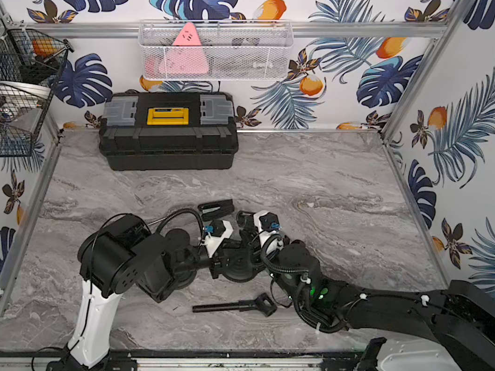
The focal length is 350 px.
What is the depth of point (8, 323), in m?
0.839
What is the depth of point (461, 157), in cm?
90.9
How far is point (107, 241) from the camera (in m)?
0.568
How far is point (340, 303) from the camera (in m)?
0.607
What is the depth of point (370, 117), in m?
1.249
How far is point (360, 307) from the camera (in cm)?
57.9
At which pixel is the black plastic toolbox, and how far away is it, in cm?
(141, 131), 99.5 cm
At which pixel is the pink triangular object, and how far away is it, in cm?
(187, 54), 93.8 cm
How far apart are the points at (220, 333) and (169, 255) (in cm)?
24.3
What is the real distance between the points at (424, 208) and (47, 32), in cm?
121.4
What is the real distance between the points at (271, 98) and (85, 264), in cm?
83.2
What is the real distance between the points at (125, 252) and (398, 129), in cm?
106.6
